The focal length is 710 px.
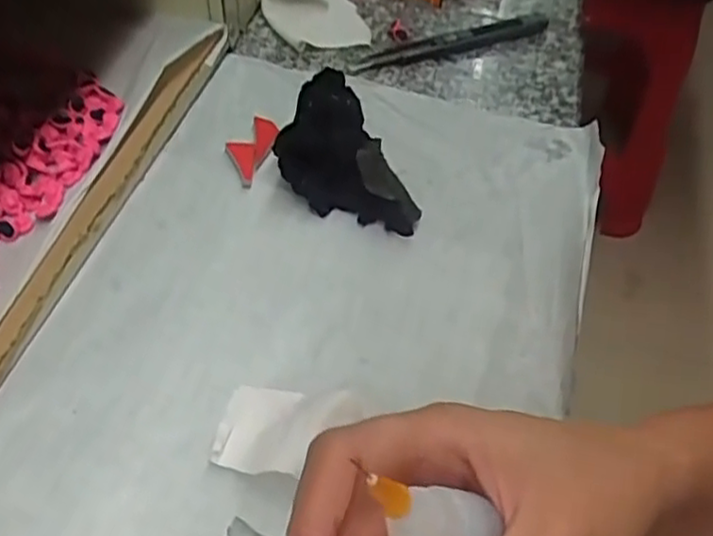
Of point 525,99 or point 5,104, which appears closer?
point 5,104

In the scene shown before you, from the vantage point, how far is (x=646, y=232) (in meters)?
1.482

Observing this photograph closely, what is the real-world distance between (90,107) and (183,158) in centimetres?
5.6

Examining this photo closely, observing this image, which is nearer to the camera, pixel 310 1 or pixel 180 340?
pixel 180 340

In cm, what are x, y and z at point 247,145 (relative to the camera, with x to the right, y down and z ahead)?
(-6.1, -6.9, 39.7)

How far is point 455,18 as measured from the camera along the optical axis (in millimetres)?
503

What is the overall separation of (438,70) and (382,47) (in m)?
0.042

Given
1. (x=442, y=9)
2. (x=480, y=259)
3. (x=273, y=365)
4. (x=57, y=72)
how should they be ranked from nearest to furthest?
(x=273, y=365) < (x=480, y=259) < (x=57, y=72) < (x=442, y=9)

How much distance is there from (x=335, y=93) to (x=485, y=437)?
0.829ft

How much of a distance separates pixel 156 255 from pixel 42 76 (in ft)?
0.450

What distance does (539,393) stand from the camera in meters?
0.317

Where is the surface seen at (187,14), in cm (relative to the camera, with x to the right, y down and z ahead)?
(-10.6, -15.9, 44.2)

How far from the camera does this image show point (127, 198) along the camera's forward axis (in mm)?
370

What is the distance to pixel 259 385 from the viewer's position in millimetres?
304

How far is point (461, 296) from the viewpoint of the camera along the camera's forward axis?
345 mm

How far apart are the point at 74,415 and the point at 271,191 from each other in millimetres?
153

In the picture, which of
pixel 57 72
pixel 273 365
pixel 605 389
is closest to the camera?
pixel 273 365

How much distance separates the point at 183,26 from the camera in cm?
43.5

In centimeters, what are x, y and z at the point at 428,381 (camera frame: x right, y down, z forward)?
(3.2, 5.0, 31.0)

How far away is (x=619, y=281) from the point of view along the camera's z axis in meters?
1.475

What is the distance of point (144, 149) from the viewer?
0.378m

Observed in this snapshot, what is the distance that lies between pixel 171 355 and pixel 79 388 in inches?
1.56
